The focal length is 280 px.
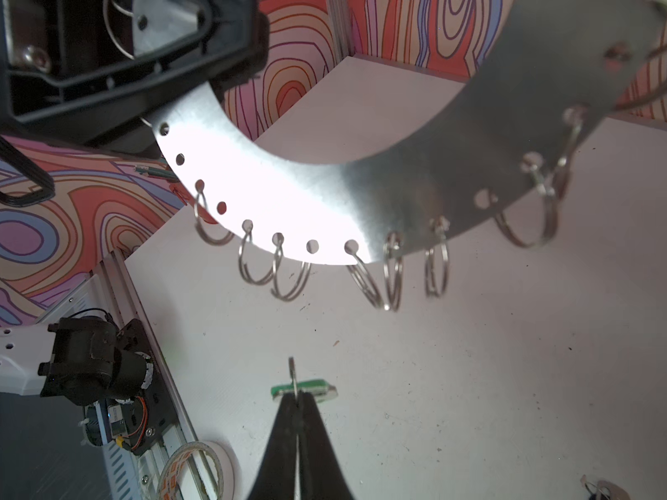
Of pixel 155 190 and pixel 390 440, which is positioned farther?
pixel 155 190

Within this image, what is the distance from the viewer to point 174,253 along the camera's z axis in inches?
20.56

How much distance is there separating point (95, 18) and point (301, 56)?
0.695 m

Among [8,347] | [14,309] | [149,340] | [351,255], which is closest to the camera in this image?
[351,255]

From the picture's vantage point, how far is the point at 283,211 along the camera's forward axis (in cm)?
8.5

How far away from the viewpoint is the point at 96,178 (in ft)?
1.574

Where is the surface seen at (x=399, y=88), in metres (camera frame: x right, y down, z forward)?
(0.133, -0.317, 0.609)

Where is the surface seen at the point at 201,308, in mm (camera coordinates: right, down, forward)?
(-226, 93, 448)

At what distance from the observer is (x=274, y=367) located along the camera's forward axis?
1.240ft

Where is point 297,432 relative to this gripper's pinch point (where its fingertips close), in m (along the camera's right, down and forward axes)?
(0.005, -0.005, -0.020)

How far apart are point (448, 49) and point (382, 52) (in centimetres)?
16.6

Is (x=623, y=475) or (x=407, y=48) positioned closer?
(x=623, y=475)

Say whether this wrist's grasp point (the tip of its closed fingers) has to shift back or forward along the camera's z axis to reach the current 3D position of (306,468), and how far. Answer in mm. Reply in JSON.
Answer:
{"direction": "back", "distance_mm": 30}

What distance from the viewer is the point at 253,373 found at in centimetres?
38.0

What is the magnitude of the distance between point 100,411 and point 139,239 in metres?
0.344

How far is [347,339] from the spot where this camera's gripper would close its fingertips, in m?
0.293

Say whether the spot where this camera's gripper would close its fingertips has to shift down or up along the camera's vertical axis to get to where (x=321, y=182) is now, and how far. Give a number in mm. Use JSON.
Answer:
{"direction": "up", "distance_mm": 68}

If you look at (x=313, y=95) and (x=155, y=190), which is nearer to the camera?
(x=155, y=190)

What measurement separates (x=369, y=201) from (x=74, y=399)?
436mm

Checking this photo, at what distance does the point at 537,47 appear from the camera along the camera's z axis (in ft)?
0.226

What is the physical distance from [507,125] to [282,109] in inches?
29.00

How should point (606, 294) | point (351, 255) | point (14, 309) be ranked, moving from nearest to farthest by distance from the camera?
point (351, 255) → point (606, 294) → point (14, 309)

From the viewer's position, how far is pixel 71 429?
1.256ft

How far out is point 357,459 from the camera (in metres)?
0.315

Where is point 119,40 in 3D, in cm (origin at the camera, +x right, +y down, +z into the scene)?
(-7.7, -7.1, 9.0)

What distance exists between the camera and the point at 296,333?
396 mm

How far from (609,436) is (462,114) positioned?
1.189 feet
